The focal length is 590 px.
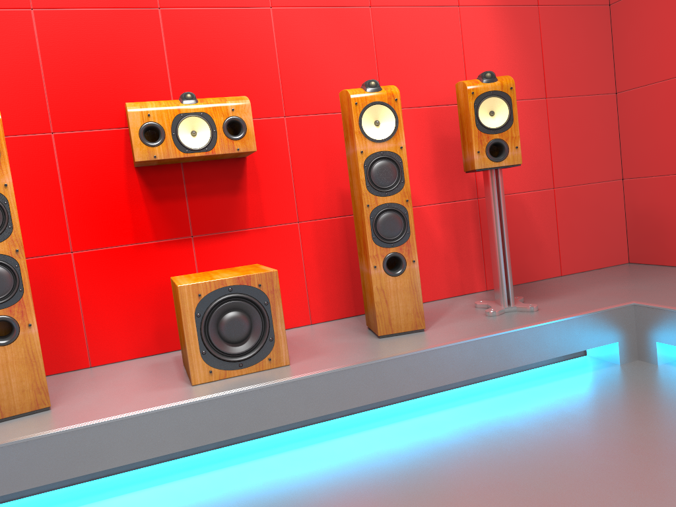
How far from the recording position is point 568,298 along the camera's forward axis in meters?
2.73

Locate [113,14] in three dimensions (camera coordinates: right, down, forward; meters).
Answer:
(-0.95, -1.01, 2.48)

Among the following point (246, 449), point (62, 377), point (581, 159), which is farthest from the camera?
point (581, 159)

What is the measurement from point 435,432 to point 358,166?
3.43ft

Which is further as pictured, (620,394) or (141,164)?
(141,164)

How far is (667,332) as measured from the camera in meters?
2.35

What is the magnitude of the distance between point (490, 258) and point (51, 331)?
2.17 metres

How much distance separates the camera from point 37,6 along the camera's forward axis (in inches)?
93.7

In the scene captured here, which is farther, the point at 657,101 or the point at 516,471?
the point at 657,101

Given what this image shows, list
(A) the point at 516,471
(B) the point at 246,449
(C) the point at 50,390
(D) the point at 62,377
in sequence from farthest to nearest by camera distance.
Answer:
1. (D) the point at 62,377
2. (C) the point at 50,390
3. (B) the point at 246,449
4. (A) the point at 516,471

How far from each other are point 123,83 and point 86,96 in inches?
6.4

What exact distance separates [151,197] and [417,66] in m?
1.47

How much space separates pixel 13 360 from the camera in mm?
1923

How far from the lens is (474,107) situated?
2492 millimetres

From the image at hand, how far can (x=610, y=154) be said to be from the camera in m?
3.41

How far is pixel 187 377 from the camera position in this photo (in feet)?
7.16

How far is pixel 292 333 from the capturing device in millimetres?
2717

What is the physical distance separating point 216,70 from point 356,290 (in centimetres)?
123

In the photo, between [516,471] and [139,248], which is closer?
[516,471]

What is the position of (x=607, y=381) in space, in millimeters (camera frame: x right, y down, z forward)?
(1060, 506, 2306)

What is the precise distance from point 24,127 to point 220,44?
0.90m

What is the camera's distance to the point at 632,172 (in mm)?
3381

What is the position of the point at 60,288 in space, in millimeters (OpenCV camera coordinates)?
(-1166, 148, 2459)
